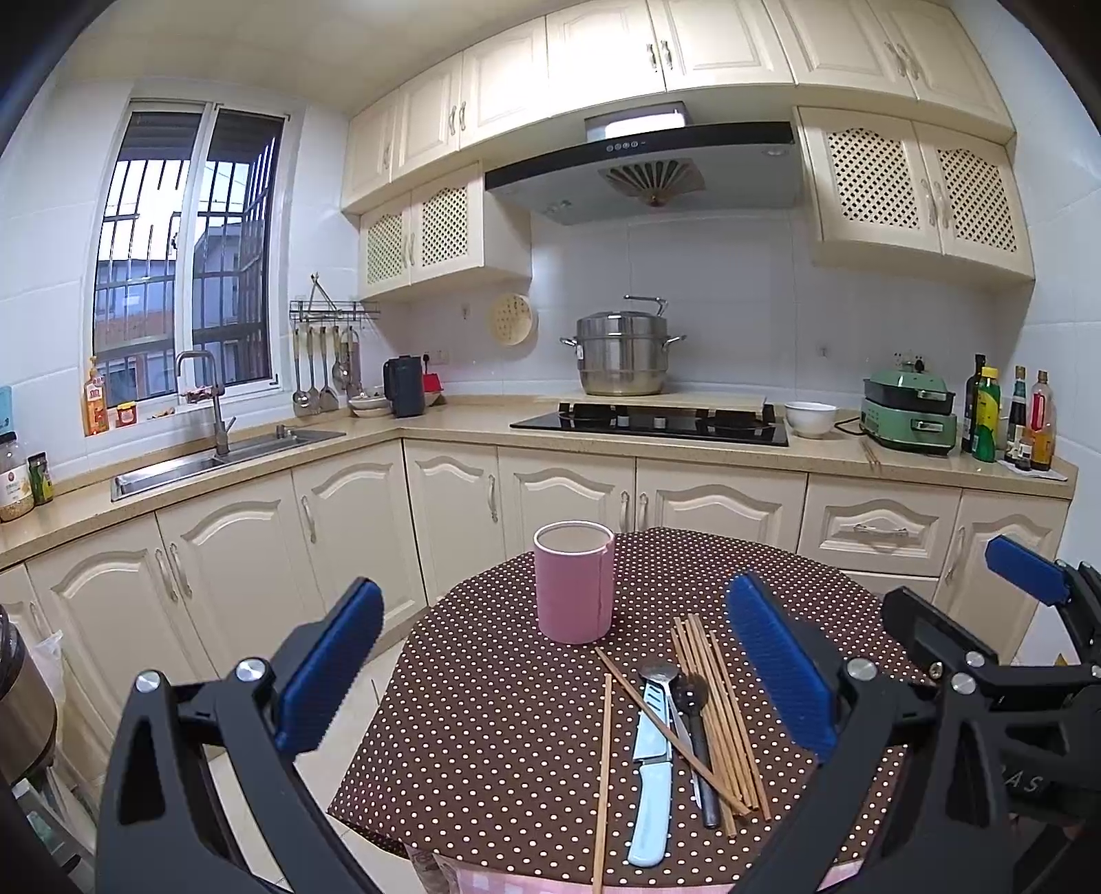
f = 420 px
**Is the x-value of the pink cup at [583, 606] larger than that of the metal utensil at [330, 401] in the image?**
Yes

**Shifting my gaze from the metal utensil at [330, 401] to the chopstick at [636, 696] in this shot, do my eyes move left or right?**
Right

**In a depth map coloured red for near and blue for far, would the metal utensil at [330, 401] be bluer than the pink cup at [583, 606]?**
Yes

